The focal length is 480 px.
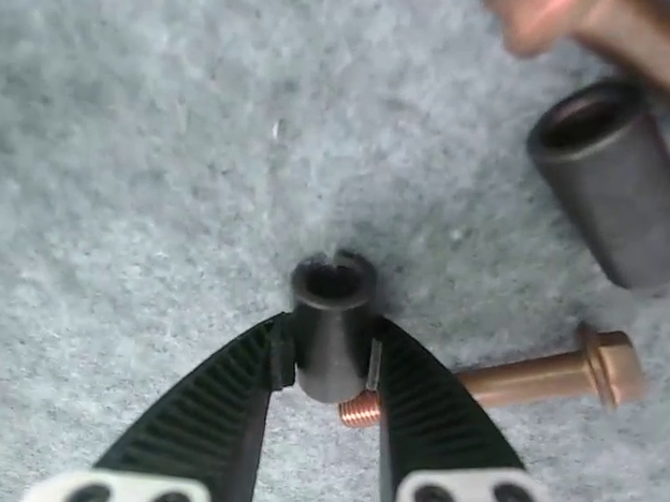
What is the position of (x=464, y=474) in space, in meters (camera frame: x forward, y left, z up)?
(0.077, -0.021, -0.036)

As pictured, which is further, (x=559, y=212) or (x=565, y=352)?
(x=565, y=352)

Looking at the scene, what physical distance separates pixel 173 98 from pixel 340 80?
1.24 inches

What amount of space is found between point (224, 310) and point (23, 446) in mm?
112

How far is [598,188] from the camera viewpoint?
0.251 feet

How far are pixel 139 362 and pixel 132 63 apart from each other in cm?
8.5

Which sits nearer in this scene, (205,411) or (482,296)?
(205,411)

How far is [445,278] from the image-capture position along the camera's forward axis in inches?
4.34

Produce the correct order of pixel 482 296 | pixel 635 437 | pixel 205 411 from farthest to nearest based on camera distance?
pixel 635 437, pixel 482 296, pixel 205 411

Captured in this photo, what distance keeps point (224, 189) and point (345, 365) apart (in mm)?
47

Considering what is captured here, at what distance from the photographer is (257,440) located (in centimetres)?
9.6

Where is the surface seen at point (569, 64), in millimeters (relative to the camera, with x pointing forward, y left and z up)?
(81, -39, 31)

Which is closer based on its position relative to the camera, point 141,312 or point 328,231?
point 328,231

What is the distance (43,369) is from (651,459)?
18.4 centimetres

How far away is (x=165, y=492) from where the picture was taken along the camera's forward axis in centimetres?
7.1

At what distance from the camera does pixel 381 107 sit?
0.289ft

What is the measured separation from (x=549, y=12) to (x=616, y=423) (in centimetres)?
12.0

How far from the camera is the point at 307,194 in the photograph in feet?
0.329

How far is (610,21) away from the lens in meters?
0.065

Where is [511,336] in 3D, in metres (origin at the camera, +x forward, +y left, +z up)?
(0.119, -0.044, -0.021)

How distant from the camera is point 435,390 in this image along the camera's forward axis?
96mm

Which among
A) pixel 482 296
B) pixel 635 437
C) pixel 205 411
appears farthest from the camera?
pixel 635 437

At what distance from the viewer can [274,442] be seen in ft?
0.518
